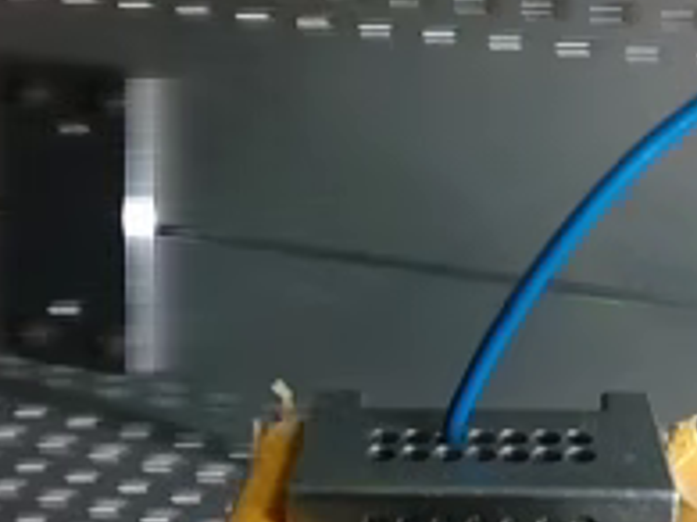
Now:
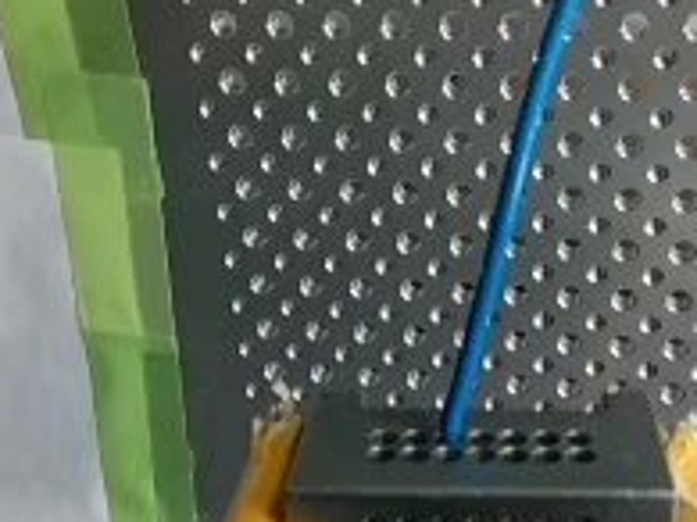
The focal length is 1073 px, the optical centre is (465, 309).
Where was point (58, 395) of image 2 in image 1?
out of view
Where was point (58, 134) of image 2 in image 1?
out of view
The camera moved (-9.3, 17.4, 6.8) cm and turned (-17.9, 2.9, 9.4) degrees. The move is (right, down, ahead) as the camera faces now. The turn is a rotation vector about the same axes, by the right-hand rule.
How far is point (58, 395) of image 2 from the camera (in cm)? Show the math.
In image 1: out of view, so can't triangulate
Depth ≈ 46.5 cm
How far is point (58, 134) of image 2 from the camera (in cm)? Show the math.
In image 1: out of view, so can't triangulate
Depth ≈ 40.0 cm
